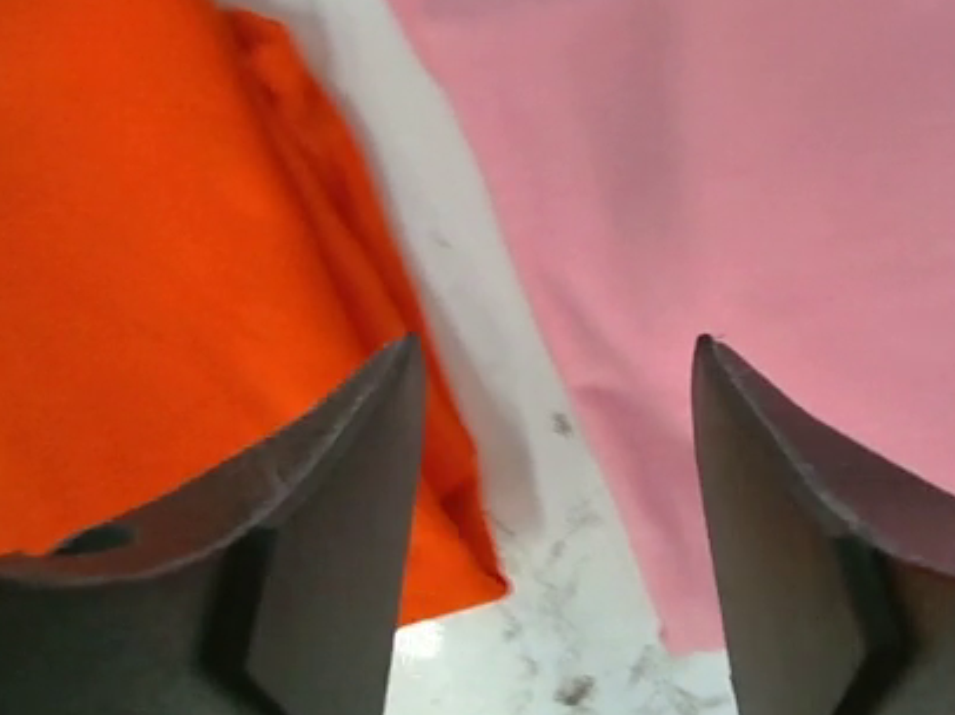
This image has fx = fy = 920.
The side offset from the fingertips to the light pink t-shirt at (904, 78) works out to 3 inches right.
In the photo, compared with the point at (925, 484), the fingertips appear higher.
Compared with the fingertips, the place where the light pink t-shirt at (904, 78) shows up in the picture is higher.
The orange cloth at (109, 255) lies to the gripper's left.
